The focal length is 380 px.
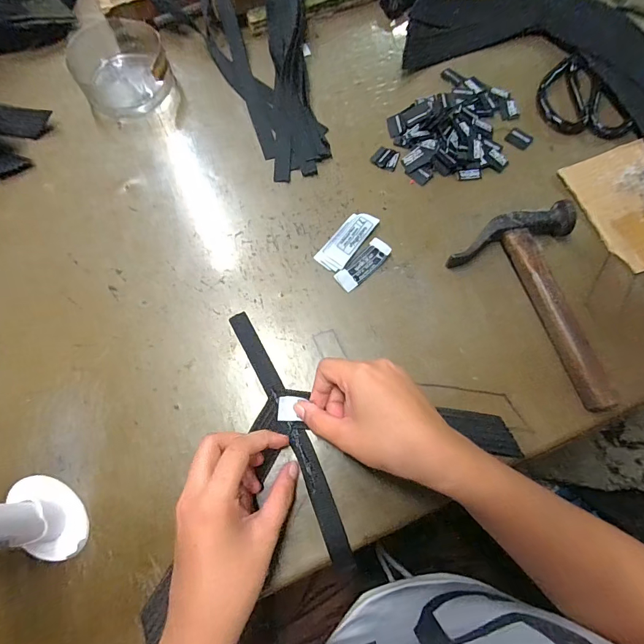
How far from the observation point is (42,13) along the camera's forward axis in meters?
0.44

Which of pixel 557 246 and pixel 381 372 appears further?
pixel 557 246

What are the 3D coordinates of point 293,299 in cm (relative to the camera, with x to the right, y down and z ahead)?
(-2.7, -2.1, 35.4)

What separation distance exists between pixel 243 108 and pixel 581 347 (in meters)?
0.41

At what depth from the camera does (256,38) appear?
1.463 feet

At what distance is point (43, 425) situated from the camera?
31.7 centimetres

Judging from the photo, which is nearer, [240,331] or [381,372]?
[381,372]

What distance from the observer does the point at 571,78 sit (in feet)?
1.44

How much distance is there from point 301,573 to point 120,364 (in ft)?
0.75

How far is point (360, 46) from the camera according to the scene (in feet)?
1.49

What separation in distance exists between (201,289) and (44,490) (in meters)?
0.20

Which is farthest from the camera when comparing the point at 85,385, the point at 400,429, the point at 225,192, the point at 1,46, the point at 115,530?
the point at 1,46

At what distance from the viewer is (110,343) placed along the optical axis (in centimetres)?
33.9

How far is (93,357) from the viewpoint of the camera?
13.21 inches

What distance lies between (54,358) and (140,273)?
0.10m

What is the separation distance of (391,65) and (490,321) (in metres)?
0.32

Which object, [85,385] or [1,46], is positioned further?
[1,46]

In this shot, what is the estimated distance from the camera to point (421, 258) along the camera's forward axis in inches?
14.50

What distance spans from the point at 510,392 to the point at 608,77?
0.39m

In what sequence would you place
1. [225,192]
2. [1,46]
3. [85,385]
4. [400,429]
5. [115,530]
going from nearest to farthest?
[400,429] < [115,530] < [85,385] < [225,192] < [1,46]

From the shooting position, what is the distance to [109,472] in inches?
12.08

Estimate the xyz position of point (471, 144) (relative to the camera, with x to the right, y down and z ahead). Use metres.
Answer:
(0.157, -0.186, 0.397)

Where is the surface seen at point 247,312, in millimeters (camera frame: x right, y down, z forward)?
(-69, -9, 349)
